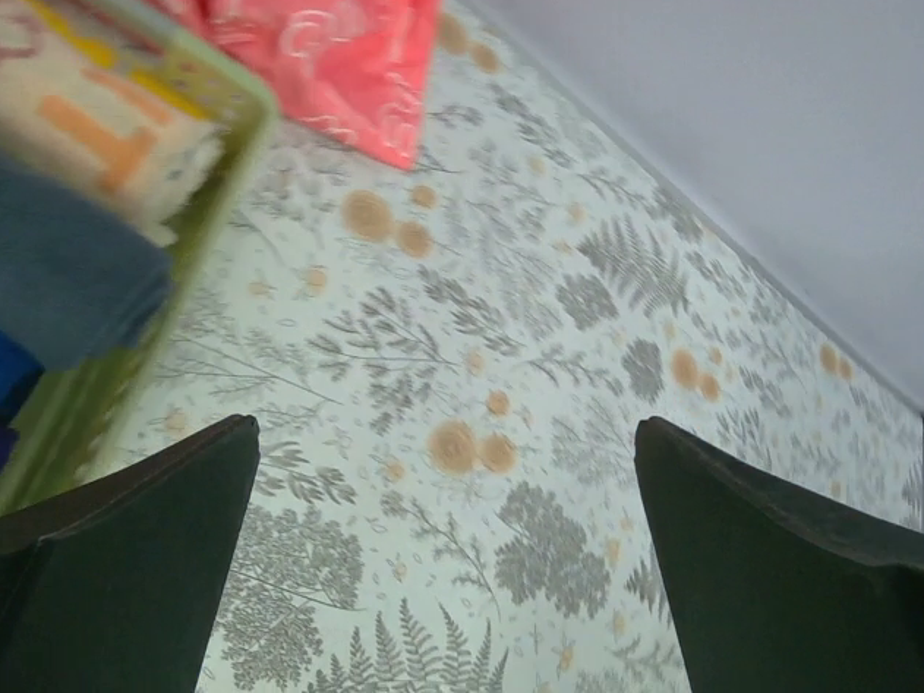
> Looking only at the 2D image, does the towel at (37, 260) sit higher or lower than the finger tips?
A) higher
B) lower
A
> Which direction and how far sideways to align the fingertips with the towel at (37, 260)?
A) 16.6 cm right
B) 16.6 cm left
B
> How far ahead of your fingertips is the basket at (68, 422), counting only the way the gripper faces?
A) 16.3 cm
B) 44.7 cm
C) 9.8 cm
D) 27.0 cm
C
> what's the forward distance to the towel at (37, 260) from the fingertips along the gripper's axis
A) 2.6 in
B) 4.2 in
B
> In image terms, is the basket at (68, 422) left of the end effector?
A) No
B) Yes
B
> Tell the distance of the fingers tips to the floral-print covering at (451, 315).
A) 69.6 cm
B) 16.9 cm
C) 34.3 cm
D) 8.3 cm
C
